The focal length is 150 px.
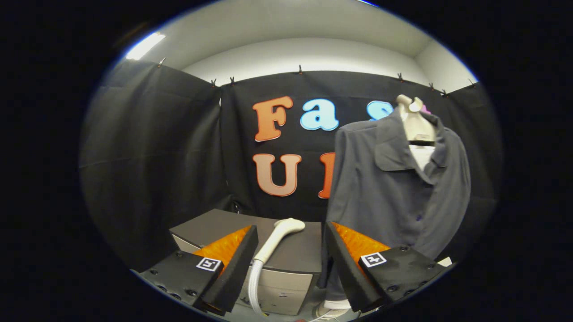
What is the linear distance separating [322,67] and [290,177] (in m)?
1.082

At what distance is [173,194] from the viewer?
0.632 meters

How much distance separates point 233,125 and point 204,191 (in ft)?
1.946

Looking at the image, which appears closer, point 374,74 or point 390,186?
point 390,186

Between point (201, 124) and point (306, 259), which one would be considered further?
point (201, 124)

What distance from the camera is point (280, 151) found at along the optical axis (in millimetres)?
979

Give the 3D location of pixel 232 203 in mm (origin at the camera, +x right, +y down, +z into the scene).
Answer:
(-479, 351, 1121)

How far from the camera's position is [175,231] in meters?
0.384

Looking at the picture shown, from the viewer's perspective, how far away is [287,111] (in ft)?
3.057

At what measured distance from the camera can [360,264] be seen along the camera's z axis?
2.41 inches

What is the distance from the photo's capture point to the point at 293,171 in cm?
96.7

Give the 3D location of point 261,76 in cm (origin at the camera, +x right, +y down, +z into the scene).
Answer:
(-22.6, -82.3, 94.0)

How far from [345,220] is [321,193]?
2.243 feet

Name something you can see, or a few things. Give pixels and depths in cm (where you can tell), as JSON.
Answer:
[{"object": "ribbed white hose", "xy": [254, 286]}, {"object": "pale mannequin-style stand", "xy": [418, 123]}, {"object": "low grey box-shaped cabinet", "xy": [215, 228], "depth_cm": 48.4}, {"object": "black cloth booth wall", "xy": [152, 156]}, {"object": "chest pocket", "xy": [394, 187], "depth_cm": 25.5}]

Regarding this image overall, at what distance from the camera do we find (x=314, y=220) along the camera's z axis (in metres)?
0.964

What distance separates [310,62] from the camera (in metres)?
0.965

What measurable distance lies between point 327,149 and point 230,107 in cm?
83.5

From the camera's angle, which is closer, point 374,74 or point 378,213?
point 378,213
